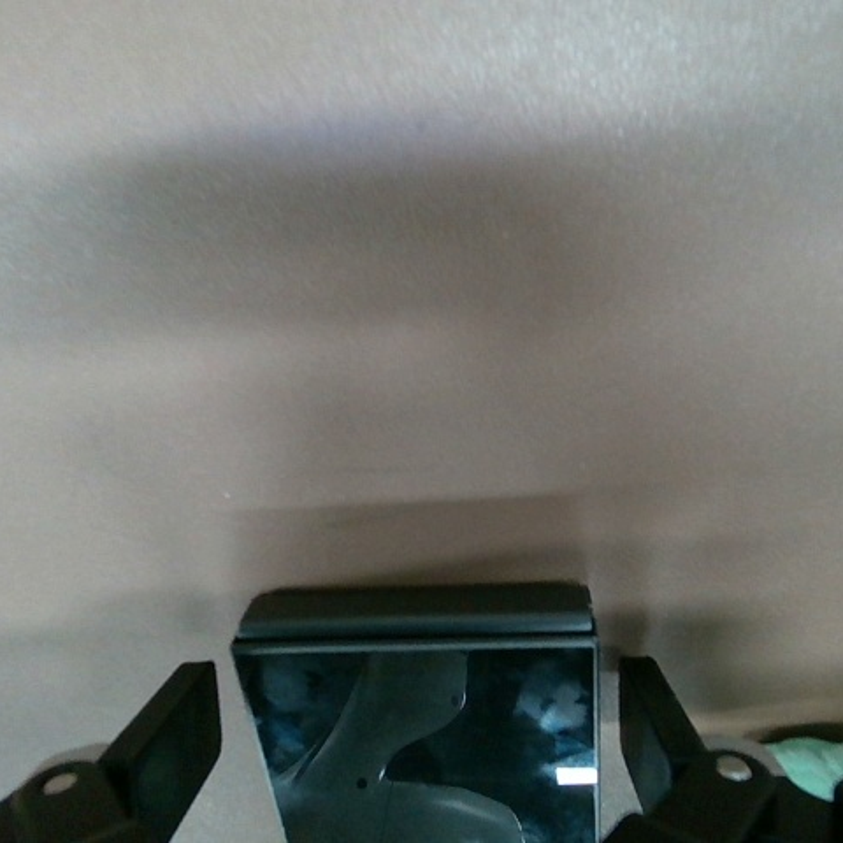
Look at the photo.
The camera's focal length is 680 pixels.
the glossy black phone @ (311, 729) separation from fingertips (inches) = 1.3
